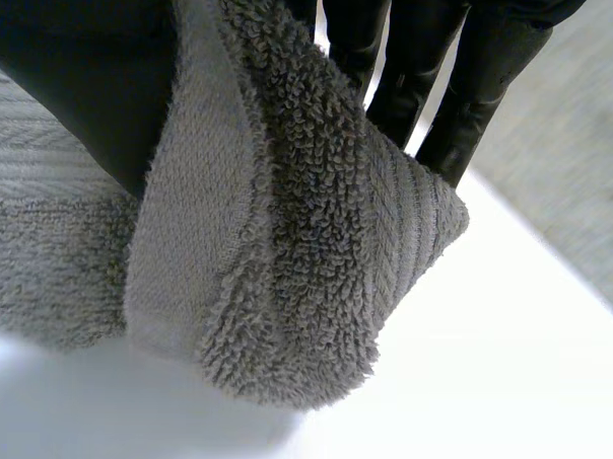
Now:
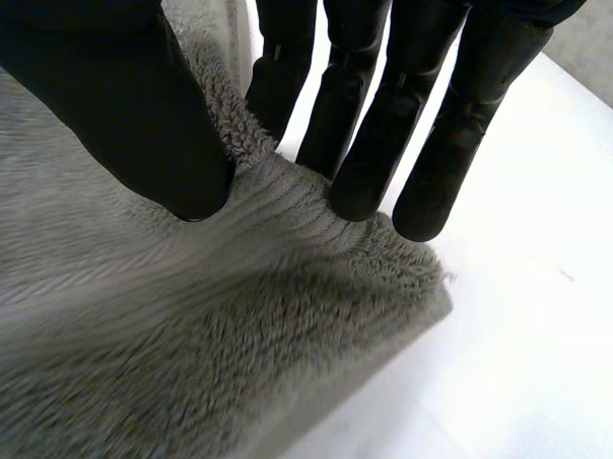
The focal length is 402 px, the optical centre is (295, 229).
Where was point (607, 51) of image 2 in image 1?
[519, 186]
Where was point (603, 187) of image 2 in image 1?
[530, 315]
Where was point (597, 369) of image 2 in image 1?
out of view
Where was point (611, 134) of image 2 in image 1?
[528, 259]
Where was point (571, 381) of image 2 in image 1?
out of view
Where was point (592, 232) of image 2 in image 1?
[528, 364]
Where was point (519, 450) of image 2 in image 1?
out of view
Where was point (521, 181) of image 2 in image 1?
[467, 313]
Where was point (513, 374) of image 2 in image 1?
out of view
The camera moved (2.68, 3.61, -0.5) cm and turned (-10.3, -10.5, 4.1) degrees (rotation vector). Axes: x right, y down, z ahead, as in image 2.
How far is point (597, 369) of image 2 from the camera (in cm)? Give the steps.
In image 1: out of view, so can't triangulate
Estimated depth ≈ 22.2 cm
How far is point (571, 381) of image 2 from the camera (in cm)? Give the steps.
In image 1: out of view, so can't triangulate
Estimated depth ≈ 21.0 cm
